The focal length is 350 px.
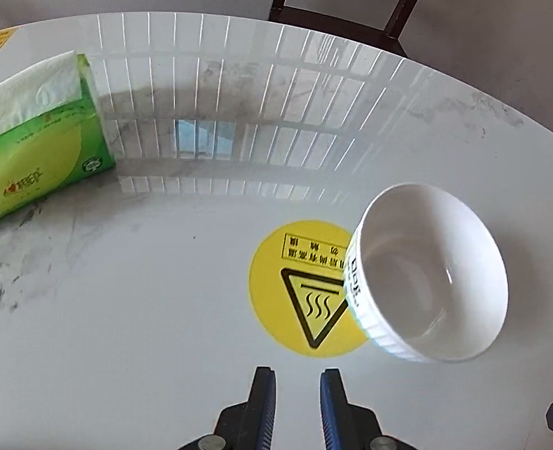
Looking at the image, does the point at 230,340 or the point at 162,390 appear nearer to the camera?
the point at 162,390

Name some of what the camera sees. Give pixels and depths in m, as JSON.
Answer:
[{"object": "yellow warning sticker", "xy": [296, 290], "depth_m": 0.227}, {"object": "marble table", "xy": [132, 319], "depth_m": 0.197}, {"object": "green tissue pack", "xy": [20, 148], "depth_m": 0.177}, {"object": "white ribbed bowl", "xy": [432, 272], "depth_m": 0.239}]

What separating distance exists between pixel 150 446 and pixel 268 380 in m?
0.123

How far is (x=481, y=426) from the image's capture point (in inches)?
7.97

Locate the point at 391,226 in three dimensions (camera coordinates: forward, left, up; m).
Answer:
(0.220, -0.076, 0.000)

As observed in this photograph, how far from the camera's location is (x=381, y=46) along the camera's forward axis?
770 mm

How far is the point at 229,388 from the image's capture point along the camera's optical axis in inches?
7.45

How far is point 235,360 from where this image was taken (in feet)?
0.650

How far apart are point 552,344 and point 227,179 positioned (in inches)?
13.68

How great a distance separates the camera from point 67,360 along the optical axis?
0.176 metres

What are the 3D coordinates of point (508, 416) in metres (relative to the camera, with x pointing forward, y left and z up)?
(0.210, -0.197, -0.153)

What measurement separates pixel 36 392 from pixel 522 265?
0.428m

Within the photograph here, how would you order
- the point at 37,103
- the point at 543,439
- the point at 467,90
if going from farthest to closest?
the point at 467,90
the point at 543,439
the point at 37,103

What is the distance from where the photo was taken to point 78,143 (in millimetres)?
198

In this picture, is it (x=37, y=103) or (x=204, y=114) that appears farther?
(x=204, y=114)

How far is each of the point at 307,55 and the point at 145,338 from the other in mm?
324

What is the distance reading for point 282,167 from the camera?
27.2 cm

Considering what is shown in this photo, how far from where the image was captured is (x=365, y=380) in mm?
206
